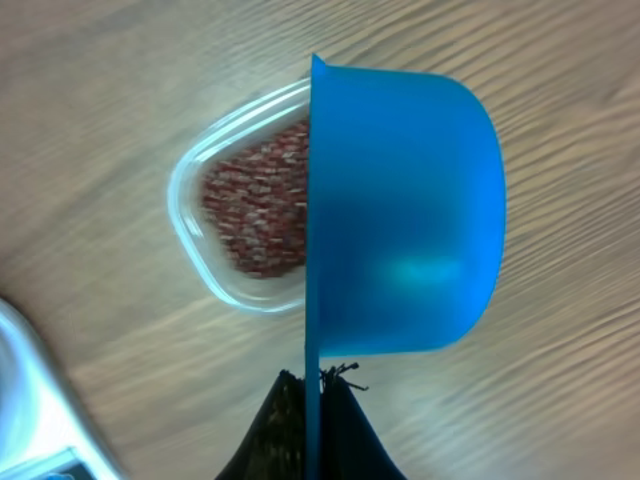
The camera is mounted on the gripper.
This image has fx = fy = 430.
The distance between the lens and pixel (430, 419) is 35.7 centimeters.
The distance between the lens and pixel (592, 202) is 34.0 centimeters.
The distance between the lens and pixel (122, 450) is 34.4 centimeters.
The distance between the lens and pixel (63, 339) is 32.9 centimeters.
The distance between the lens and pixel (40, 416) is 31.3 centimeters.
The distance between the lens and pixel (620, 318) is 35.5 centimeters.
